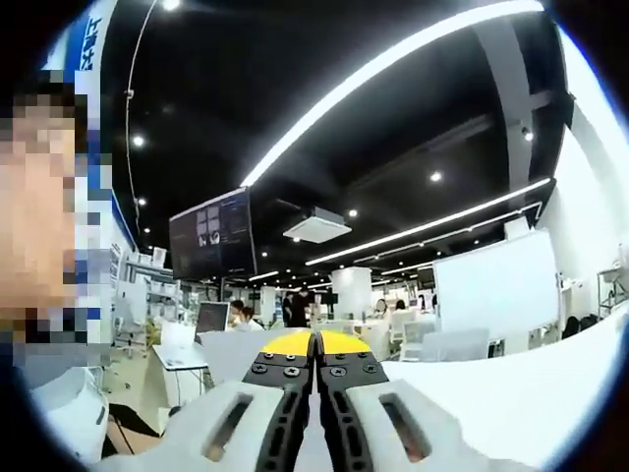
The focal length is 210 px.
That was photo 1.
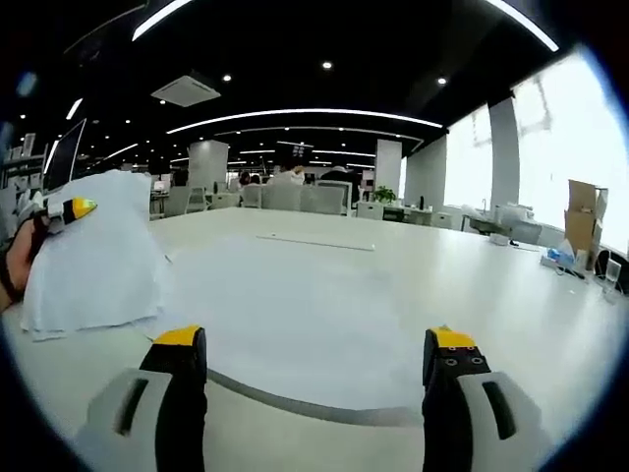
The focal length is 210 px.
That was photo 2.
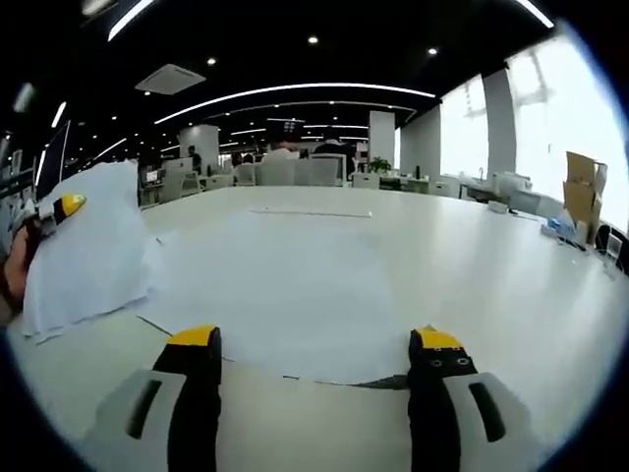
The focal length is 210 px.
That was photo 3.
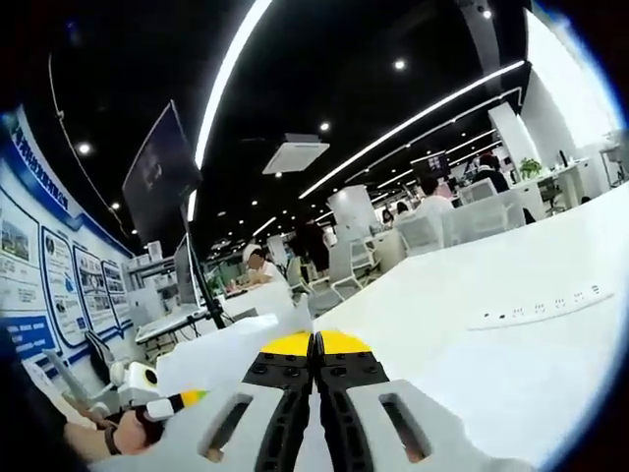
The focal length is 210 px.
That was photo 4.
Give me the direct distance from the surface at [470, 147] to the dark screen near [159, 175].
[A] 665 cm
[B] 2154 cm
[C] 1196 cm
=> A
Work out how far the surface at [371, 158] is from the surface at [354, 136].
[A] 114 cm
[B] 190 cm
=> A
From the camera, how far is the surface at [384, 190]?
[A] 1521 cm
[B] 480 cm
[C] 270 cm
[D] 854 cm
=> B
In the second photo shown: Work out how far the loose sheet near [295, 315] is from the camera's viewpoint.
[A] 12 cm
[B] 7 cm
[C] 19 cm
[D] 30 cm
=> C
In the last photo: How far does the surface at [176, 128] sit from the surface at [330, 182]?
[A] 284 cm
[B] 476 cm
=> B
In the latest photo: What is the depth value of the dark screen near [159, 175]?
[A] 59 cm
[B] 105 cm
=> A
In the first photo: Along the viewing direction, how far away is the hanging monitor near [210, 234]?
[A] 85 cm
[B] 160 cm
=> A
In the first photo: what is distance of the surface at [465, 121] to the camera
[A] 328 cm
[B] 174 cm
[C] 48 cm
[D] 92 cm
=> B
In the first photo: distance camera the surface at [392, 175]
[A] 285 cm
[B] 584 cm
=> A
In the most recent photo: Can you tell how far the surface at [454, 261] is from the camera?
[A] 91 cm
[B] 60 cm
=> B
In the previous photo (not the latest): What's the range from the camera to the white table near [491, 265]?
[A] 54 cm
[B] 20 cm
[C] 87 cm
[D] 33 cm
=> B
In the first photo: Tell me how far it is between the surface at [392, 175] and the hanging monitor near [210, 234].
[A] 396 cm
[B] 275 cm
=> B
